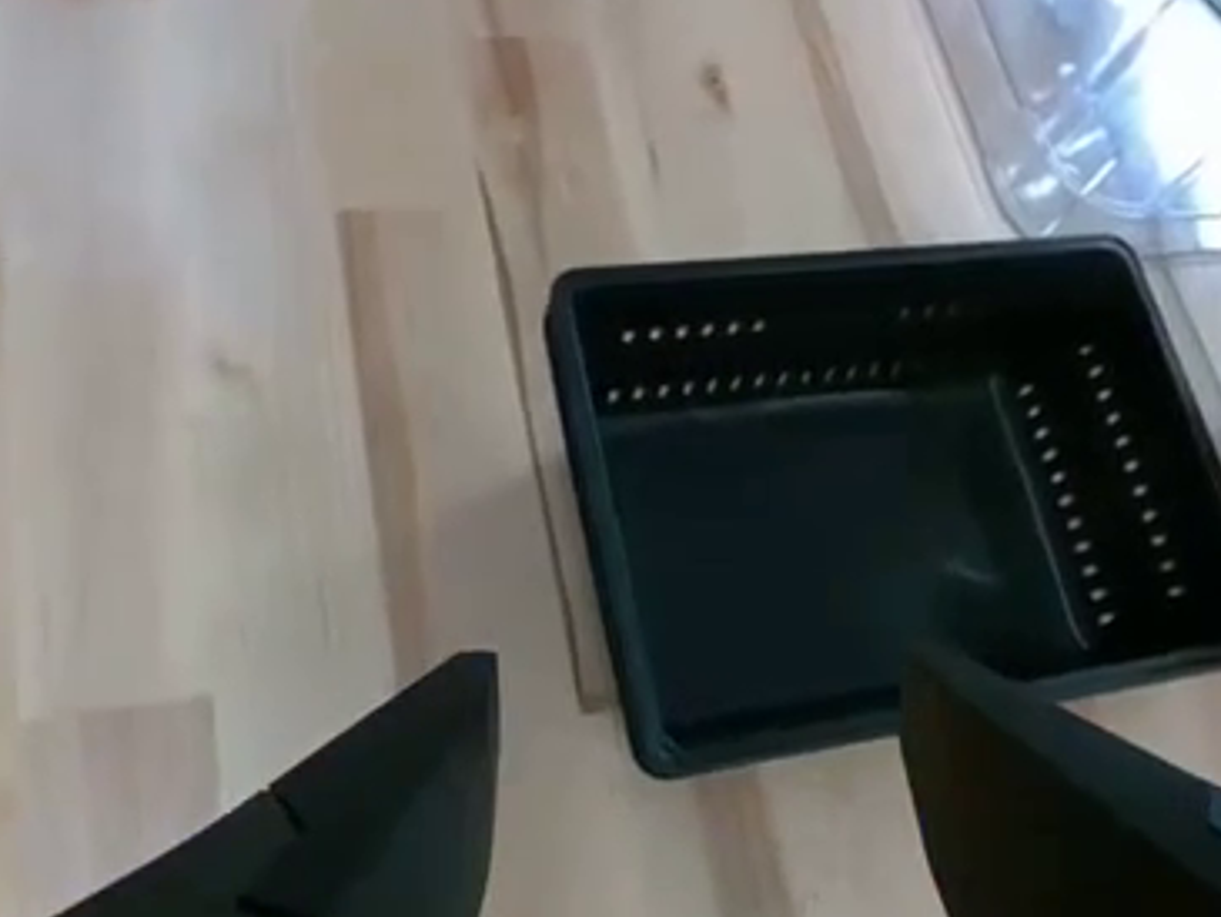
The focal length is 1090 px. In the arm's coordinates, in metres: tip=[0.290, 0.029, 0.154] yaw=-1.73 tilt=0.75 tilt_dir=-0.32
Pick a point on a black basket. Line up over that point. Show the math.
Black basket: at (884, 483)
Going straight down, the gripper lands at: (566, 858)
Offset right in the picture ≈ 0.084 m
Offset up in the picture ≈ 0.100 m
Picture right, in the arm's axes = (cos(yaw), sin(yaw)) = (cos(-1.73), sin(-1.73)) = (-0.159, -0.987)
Picture up, in the arm's axes = (-sin(yaw), cos(yaw)) = (0.987, -0.159)
Move = offset right × picture right + offset up × picture up = 0.084 × (-0.159, -0.987) + 0.100 × (0.987, -0.159) = (0.085, -0.099) m
Goal = tip + move = (0.290, 0.029) + (0.085, -0.099) = (0.375, -0.070) m
Length of the move = √(0.085² + (-0.099)²) = 0.130 m
Already lined up (within 0.02 m)? 0.130 ≥ 0.02, so no
